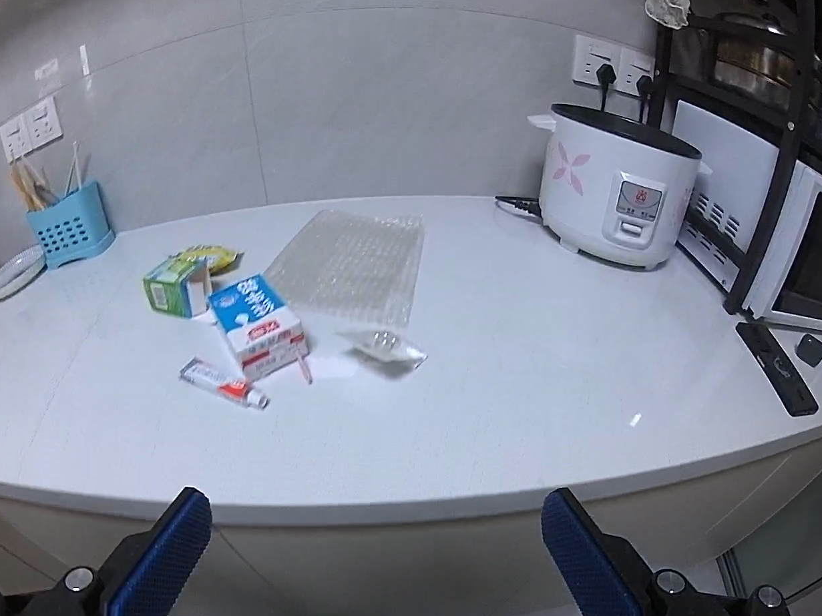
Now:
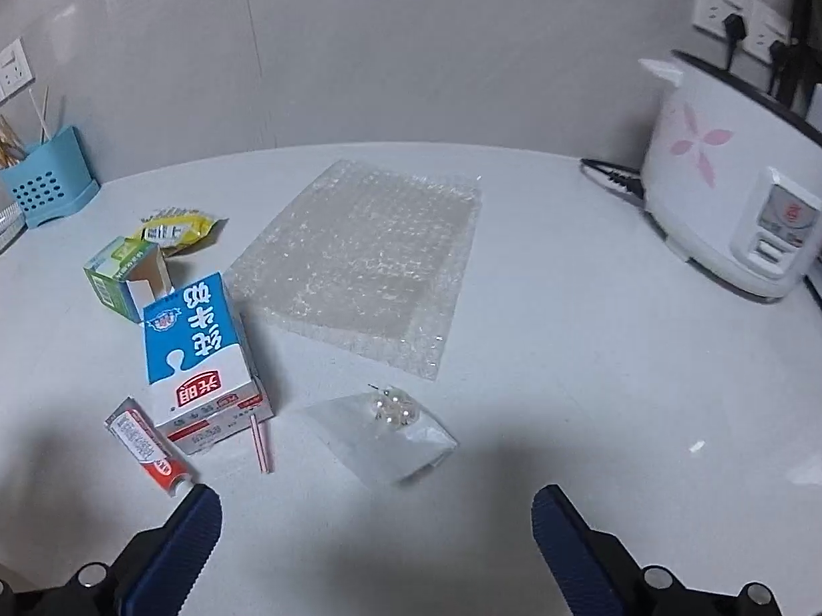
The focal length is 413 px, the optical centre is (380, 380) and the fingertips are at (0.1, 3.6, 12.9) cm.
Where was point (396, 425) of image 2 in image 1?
[387, 347]
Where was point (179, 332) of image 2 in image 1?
[240, 306]
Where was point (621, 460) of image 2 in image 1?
[539, 374]
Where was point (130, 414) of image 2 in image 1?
[200, 364]
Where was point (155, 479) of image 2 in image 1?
[231, 393]
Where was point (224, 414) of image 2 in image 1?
[280, 346]
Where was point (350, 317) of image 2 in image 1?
[347, 300]
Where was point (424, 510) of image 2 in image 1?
[412, 389]
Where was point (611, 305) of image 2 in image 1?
[519, 283]
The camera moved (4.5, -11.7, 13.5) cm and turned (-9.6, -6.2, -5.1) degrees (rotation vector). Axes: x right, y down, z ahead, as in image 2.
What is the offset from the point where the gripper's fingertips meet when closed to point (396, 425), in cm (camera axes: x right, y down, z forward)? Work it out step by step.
In image 1: (387, 347)
Lens distortion: small
With the camera's turn undone = (387, 347) rotated by (9.6, 6.2, 5.1) degrees = (439, 278)
Parallax in y = 278 − 425 = -147 px
Pixels from centre = 278 − 380 = -102 px
Depth = (focal length × move down − pixels from centre × move ahead) ÷ parallax = (413 × (-11.7) − (-102) × 13.5) ÷ (-147) = (-4832.1 − (-1377)) ÷ (-147) = -3455.1 ÷ (-147) = 23.5 cm
Right of the camera = (x − centre x) × depth ÷ focal length = (396 − 380) × 23.5 ÷ 413 = 0.9 cm
Down from the camera = (y − centre y) × depth ÷ focal length = (425 − 380) × 23.5 ÷ 413 = 2.6 cm
From the fingertips = (right, down, depth) − fingertips = (0.9, 2.6, 23.5) − (0.1, 3.6, 12.9) = (0.8, -1.0, 10.6) cm
Between the fingers? no
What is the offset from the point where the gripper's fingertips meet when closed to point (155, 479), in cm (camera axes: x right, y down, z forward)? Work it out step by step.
In image 1: (231, 393)
Lens distortion: too large to triangulate
Depth ≈ 21.7 cm
Right of the camera ≈ -13.6 cm
Down from the camera ≈ 6.0 cm
From the fingertips = (right, down, depth) − fingertips = (-13.6, 6.0, 21.7) − (0.1, 3.6, 12.9) = (-13.7, 2.4, 8.8) cm
Between the fingers? no
